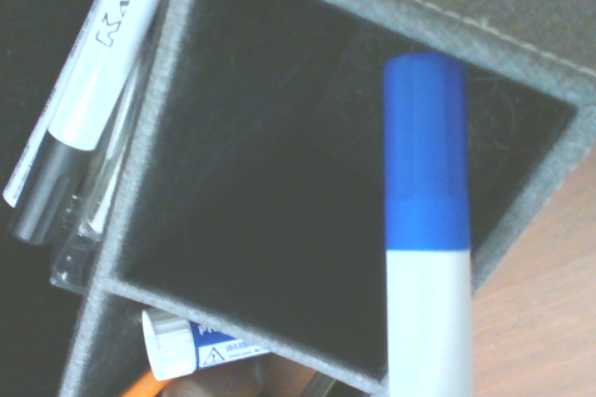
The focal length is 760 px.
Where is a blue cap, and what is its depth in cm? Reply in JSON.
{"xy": [423, 83], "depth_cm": 13.0}
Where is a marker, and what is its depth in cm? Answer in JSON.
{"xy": [69, 127], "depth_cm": 21.4}
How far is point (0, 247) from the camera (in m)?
0.265
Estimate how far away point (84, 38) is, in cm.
21.2
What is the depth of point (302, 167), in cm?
22.6
